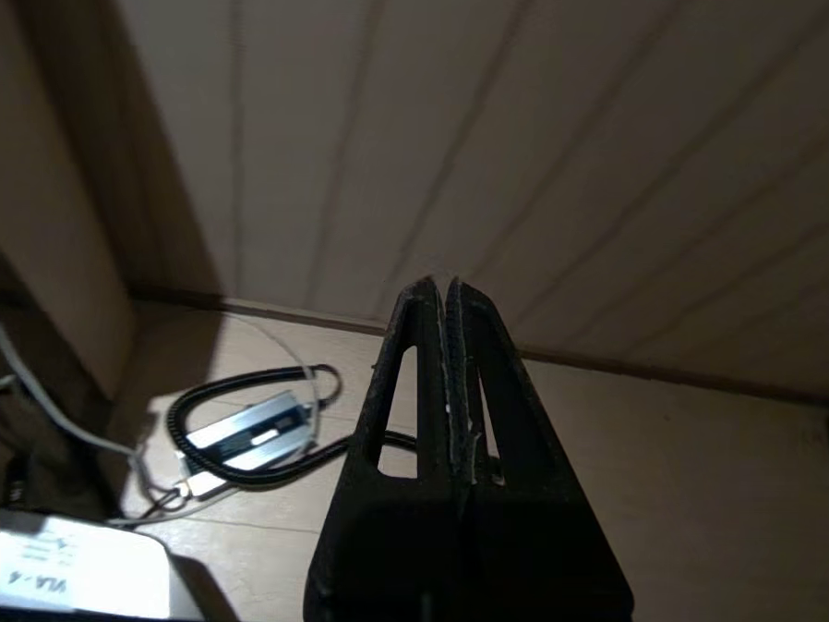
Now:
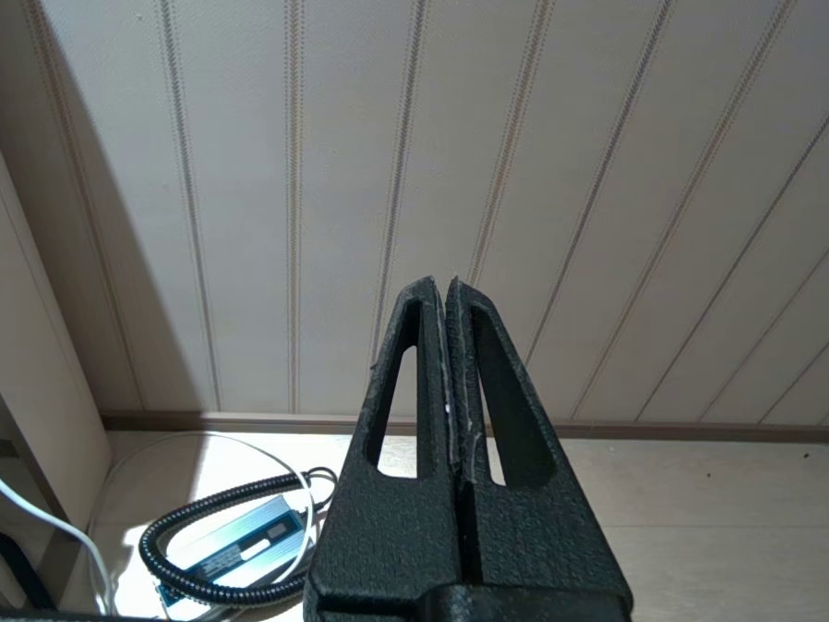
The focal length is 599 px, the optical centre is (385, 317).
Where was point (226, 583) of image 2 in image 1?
[239, 465]
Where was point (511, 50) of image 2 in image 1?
[590, 112]
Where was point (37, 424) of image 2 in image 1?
[84, 335]
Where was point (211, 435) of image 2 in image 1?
[230, 317]
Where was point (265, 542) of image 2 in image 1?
[273, 432]
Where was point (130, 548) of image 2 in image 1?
[156, 416]
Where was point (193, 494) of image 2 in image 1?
[211, 371]
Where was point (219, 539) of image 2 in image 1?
[233, 423]
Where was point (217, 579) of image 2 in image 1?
[231, 459]
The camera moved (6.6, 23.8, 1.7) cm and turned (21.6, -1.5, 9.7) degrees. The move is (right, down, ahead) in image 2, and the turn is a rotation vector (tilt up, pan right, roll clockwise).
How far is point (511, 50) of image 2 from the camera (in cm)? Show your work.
Same point in image 1: (590, 112)
Lens distortion: small
Corrected for the turn = (590, 112) rotated by (-21.6, 1.5, -9.7) degrees = (577, 313)
Disparity in y = 313 - 50 = 263 px
Pixels from centre = 313 - 317 = -4 px
Depth = (focal length × move down - pixels from centre × move ahead) / disparity = (599 × 23.8 - (-4) × 1.7) / 263 = (14256.2 - (-6.8)) / 263 = 14263 / 263 = 54.2 cm
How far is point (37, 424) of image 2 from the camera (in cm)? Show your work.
Same point in image 1: (84, 335)
Lens distortion: small
Corrected for the turn = (84, 335) rotated by (-21.6, 1.5, -9.7) degrees = (101, 629)
Disparity in y = 629 - 424 = 205 px
Pixels from centre = 629 - 317 = 312 px
Depth = (focal length × move down - pixels from centre × move ahead) / disparity = (599 × 23.8 - 312 × 1.7) / 205 = (14256.2 - 530.4) / 205 = 13725.8 / 205 = 67.0 cm
